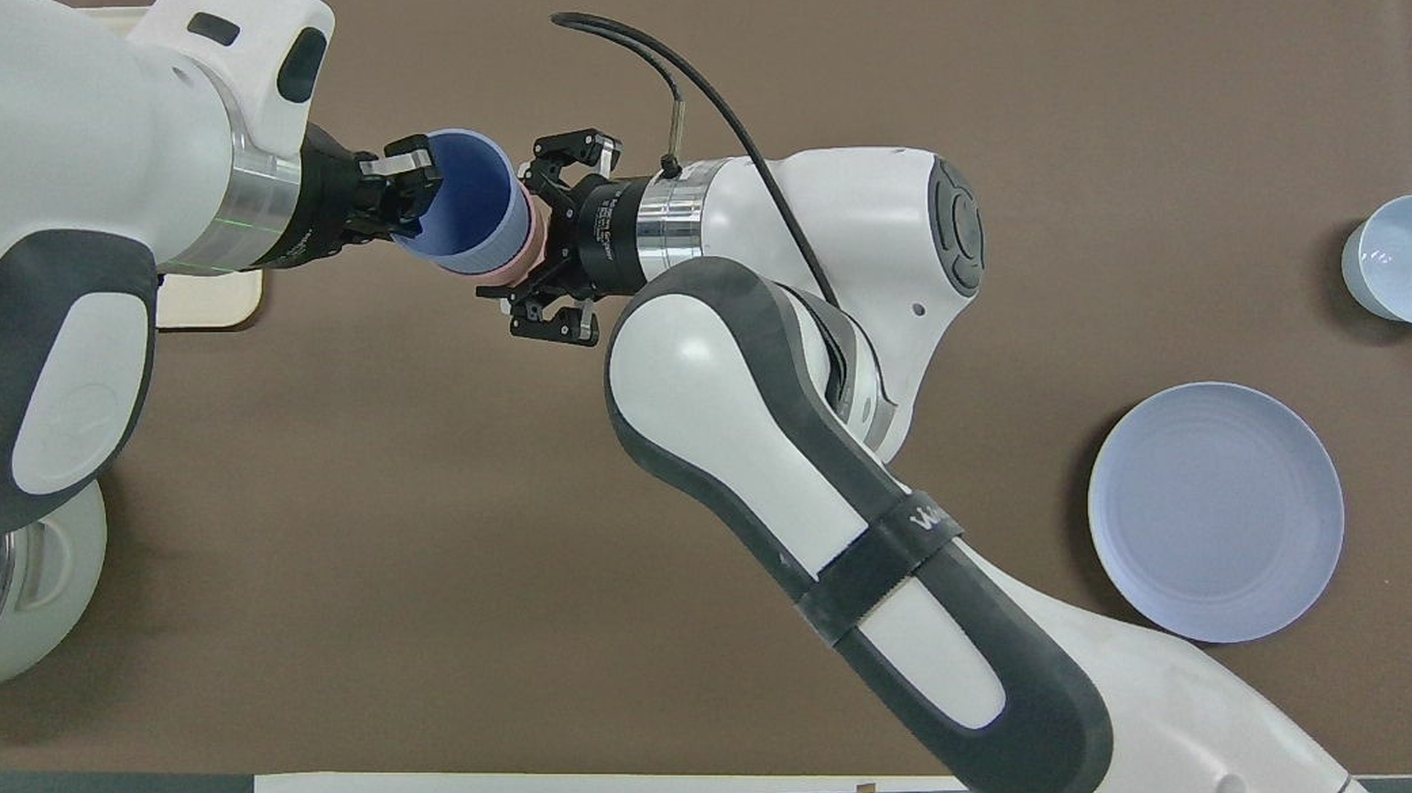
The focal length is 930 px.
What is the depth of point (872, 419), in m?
0.447
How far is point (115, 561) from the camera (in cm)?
82.1
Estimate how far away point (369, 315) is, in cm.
85.6
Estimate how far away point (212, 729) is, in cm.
81.1
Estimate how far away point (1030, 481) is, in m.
0.843
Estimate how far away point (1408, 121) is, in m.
0.879
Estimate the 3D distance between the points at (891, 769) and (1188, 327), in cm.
48.0
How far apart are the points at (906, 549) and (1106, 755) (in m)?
0.091
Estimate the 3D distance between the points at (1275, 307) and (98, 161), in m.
0.928
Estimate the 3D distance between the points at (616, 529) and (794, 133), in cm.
40.3
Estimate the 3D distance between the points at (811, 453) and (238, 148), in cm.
24.7
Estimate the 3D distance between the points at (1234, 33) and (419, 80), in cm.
77.8
